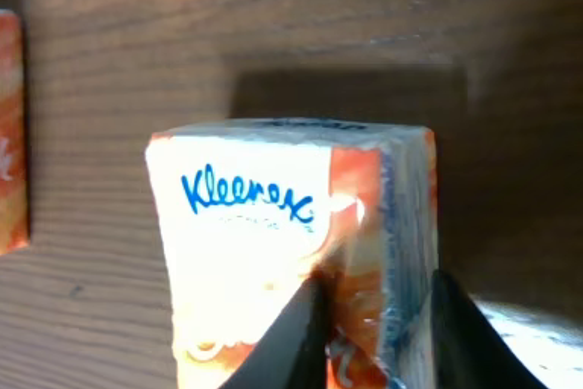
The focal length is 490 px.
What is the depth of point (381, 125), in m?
0.103
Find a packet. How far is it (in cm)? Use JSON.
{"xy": [295, 198], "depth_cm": 8.6}
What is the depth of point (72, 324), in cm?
15.7
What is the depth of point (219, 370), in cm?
9.9
